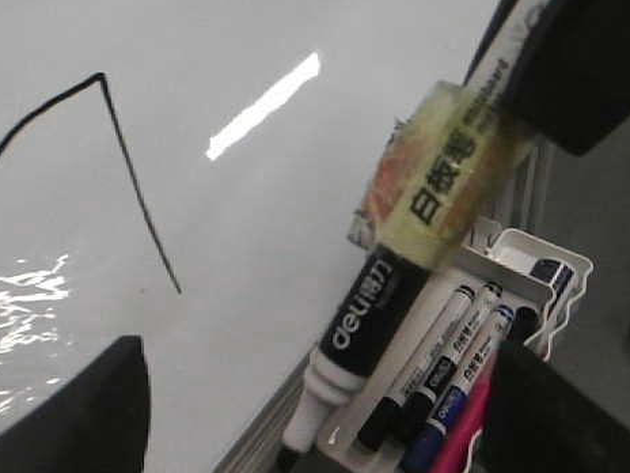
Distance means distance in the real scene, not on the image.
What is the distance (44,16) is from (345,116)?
5.46 inches

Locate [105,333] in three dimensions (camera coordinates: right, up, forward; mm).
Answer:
(-72, -33, 235)

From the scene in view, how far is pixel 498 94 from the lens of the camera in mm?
157

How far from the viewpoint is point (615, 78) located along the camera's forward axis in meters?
0.145

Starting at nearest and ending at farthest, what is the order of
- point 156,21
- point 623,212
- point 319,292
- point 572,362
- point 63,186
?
1. point 63,186
2. point 156,21
3. point 319,292
4. point 572,362
5. point 623,212

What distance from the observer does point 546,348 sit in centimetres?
54.9

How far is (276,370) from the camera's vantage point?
0.274m

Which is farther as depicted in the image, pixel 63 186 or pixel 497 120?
pixel 63 186

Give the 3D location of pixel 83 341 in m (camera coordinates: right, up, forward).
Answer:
(-0.078, -0.035, 0.230)

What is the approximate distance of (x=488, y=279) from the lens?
0.518m

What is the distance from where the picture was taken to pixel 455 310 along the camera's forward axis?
49.8 centimetres

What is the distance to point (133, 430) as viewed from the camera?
0.105 metres

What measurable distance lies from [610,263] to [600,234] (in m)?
0.081

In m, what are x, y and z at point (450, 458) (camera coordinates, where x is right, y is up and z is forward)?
(0.083, -0.136, 0.424)

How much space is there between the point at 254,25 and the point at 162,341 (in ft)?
0.470

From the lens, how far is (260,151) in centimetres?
28.5

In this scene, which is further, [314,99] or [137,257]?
[314,99]

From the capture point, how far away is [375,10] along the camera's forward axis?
0.342 meters

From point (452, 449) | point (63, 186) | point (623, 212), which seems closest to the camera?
point (63, 186)

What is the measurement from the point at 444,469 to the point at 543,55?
327mm

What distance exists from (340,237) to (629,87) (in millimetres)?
173

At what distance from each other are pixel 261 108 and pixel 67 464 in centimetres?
22.4
